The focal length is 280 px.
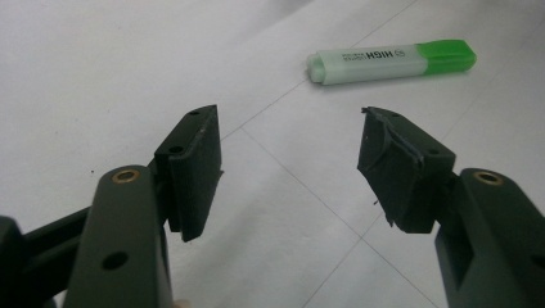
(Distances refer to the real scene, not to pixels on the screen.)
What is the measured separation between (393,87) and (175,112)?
5.84 inches

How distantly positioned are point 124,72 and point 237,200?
0.123m

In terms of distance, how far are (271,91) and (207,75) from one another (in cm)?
4.6

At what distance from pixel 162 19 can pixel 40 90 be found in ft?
0.326

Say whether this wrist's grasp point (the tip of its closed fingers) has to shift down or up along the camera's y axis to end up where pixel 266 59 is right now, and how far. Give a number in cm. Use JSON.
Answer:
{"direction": "up", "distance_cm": 6.4}

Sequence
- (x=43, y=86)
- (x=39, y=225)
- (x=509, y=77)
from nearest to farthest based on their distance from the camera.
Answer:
(x=39, y=225) → (x=43, y=86) → (x=509, y=77)

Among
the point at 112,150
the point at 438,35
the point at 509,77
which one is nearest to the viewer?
the point at 112,150

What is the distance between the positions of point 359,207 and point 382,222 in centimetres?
1.4

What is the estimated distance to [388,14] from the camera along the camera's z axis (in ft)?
0.781

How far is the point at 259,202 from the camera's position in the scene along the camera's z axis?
0.147m

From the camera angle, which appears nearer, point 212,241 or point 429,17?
point 212,241

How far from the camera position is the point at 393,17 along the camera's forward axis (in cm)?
23.7

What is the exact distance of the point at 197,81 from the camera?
0.188 metres

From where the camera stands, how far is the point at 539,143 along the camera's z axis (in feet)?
0.579

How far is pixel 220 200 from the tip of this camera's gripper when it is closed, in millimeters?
58

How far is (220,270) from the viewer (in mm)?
129

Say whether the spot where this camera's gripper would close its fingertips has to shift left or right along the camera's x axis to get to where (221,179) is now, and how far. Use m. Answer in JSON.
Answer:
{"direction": "left", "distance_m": 0.032}

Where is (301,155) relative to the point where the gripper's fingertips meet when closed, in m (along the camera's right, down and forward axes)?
(0.012, 0.006, 0.055)

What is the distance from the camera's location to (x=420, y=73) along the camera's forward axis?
7.73 inches

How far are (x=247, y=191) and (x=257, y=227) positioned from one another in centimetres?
2.0

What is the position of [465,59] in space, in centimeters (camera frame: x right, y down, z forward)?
(13.7, -6.7, 19.6)

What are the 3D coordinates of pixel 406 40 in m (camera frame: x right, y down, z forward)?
(0.108, -0.091, 0.222)

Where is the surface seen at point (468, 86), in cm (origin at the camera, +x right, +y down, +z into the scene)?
(14.1, -4.9, 19.9)

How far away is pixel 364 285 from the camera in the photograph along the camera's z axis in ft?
0.422

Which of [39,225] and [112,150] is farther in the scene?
[112,150]

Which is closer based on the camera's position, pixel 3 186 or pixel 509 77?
pixel 3 186

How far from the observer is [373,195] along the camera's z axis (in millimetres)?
152
